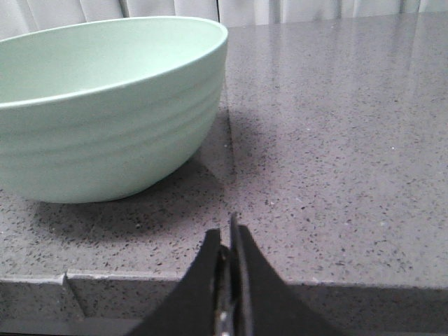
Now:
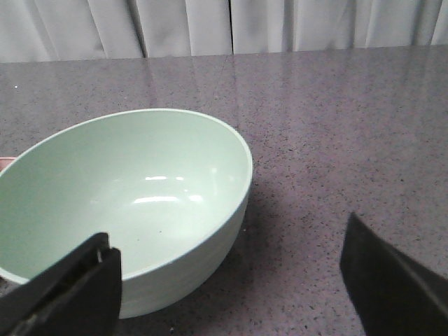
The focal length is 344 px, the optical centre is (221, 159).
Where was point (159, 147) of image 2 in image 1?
[133, 63]
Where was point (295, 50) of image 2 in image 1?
[282, 22]
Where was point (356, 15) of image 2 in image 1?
out of view
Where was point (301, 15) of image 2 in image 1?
out of view
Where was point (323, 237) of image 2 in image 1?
[312, 146]
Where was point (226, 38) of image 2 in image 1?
[212, 11]
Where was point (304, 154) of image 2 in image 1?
[291, 89]
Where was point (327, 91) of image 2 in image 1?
[315, 46]
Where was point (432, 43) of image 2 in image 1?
[420, 11]
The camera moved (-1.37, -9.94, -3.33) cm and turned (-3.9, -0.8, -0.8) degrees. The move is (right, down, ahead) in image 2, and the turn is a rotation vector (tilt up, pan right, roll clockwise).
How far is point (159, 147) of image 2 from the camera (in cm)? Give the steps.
In image 1: (133, 63)
Lens distortion: small
Corrected for the turn = (133, 63) rotated by (3.9, 0.8, 0.8) degrees = (138, 36)
Parallax in y = 36 − 147 = -111 px
Pixels from centre = 36 − 159 = -123 px
Depth = (focal length × move down − pixels from centre × move ahead) ÷ parallax = (344 × (-9.94) − (-123) × (-3.33)) ÷ (-111) = (-3419.36 − 409.59) ÷ (-111) = -3828.95 ÷ (-111) = 34.5 cm
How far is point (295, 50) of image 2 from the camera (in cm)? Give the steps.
In image 1: (282, 22)
Lens distortion: small
Corrected for the turn = (282, 22) rotated by (3.9, 0.8, 0.8) degrees = (291, -5)
Parallax in y = -5 − 50 = -55 px
Pixels from centre = -5 − 159 = -164 px
Depth = (focal length × move down − pixels from centre × move ahead) ÷ parallax = (344 × (-9.94) − (-164) × (-3.33)) ÷ (-55) = (-3419.36 − 546.12) ÷ (-55) = -3965.48 ÷ (-55) = 72.1 cm
